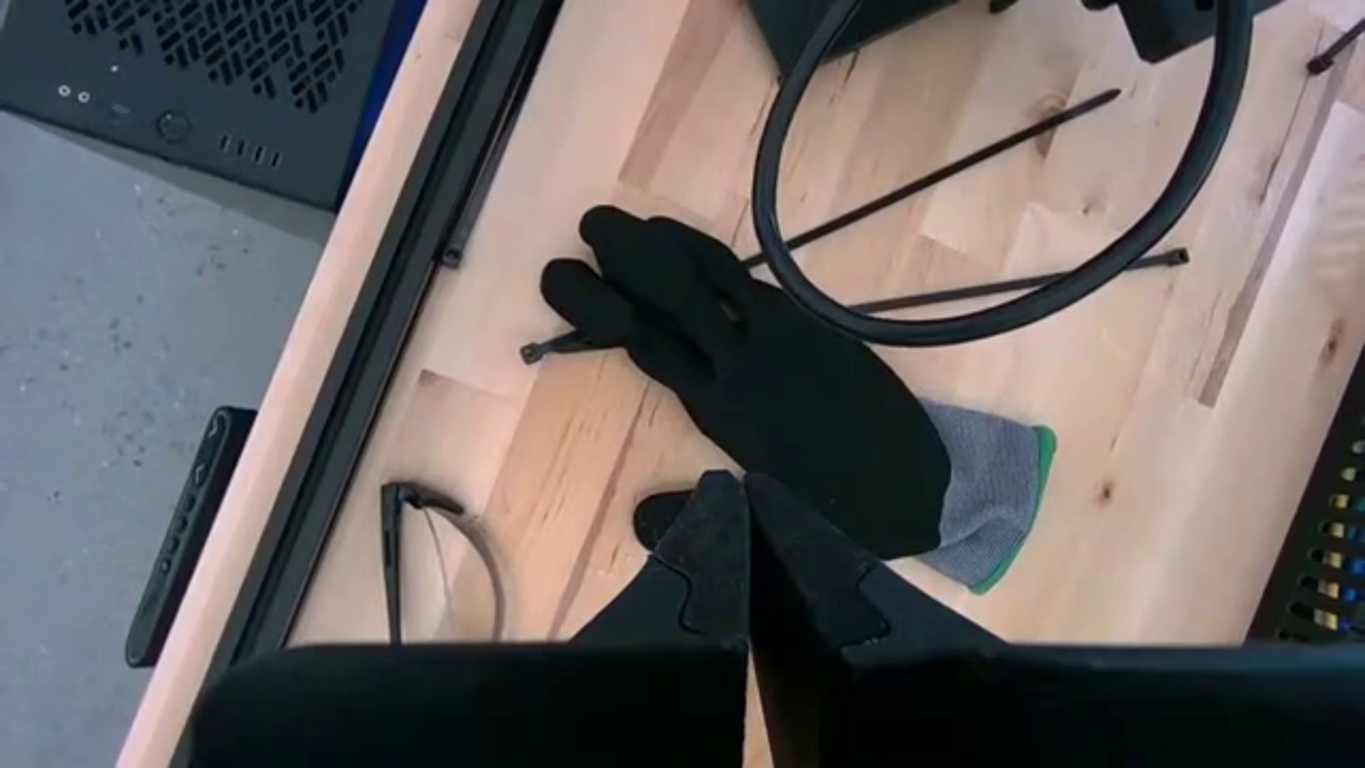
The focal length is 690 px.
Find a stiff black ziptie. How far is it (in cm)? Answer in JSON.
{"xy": [570, 342], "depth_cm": 28.9}
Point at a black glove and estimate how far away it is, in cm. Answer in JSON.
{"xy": [803, 406], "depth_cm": 30.0}
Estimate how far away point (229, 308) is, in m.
1.02
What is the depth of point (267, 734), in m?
0.04
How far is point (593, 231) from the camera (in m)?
0.29
